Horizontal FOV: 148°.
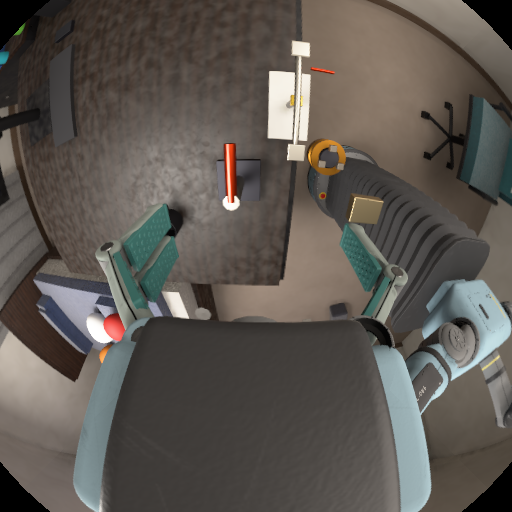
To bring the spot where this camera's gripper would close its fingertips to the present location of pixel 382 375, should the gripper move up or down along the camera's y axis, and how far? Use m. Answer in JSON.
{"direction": "down", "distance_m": 0.044}

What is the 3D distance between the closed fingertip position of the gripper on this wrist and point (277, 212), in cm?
58.8

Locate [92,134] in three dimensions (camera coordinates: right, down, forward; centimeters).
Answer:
(-63.0, -46.8, 47.2)

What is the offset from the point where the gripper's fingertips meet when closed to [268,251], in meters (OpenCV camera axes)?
(0.050, -0.002, 0.673)

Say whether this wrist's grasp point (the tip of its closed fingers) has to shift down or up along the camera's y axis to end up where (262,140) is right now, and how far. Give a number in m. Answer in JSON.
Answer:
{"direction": "up", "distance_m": 0.341}

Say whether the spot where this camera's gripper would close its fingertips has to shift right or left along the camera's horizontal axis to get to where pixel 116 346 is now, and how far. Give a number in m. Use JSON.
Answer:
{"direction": "left", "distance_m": 0.037}

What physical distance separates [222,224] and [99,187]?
1.867 ft

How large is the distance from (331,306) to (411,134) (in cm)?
196.8

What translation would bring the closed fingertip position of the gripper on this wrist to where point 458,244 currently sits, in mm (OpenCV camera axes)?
(480, -11, 161)

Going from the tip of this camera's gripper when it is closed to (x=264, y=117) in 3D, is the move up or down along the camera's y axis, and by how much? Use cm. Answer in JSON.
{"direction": "up", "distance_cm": 40.1}

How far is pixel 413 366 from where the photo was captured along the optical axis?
0.213 m

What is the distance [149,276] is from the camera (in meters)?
0.102

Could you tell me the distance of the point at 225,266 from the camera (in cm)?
86.0

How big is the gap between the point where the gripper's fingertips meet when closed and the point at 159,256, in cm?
6.7

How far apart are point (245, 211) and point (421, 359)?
66.3 cm

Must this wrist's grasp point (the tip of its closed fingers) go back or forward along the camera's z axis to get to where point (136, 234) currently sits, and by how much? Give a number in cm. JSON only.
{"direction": "back", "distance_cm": 4.4}

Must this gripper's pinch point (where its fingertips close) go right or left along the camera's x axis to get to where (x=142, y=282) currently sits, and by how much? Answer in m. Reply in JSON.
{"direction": "left", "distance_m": 0.064}

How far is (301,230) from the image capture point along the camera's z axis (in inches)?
62.90

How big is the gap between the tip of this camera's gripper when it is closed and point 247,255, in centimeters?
68.9

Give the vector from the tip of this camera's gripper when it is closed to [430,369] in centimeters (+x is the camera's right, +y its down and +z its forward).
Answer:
(27.4, 19.5, 5.6)
